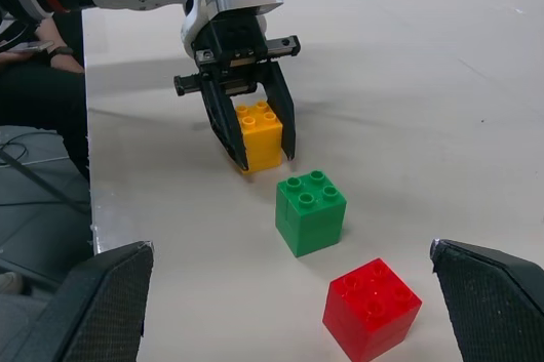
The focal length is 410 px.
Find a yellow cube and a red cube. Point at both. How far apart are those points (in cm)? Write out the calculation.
Yellow cube: pixel (261, 125), depth ≈ 27.3 cm
Red cube: pixel (373, 309), depth ≈ 17.4 cm
Gap in the image plane ≈ 11.0 cm
Depth gap = 27.3 - 17.4 = 9.9 cm
Distance = √(gap in the image plane² + depth gap²) = √(11.0² + 9.9²) = 14.8 cm
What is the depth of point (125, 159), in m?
0.306
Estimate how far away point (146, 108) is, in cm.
35.6
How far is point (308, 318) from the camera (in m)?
0.211
